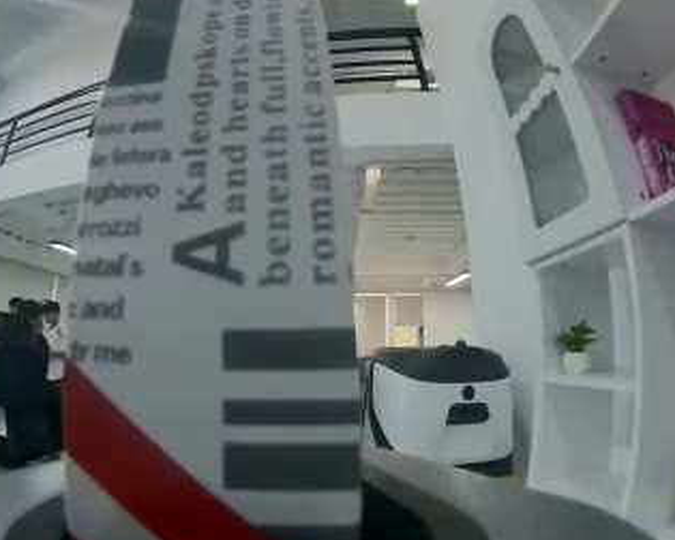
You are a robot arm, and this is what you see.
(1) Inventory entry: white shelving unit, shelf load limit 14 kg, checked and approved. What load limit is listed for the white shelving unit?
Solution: 14 kg
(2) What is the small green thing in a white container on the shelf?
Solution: A potted plant
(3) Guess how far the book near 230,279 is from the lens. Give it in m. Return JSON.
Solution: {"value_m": 0.06}
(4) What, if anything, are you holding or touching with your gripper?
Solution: Possibly the printed object up close; contact isn't clear
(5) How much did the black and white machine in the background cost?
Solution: I can't tell its price from a photo.
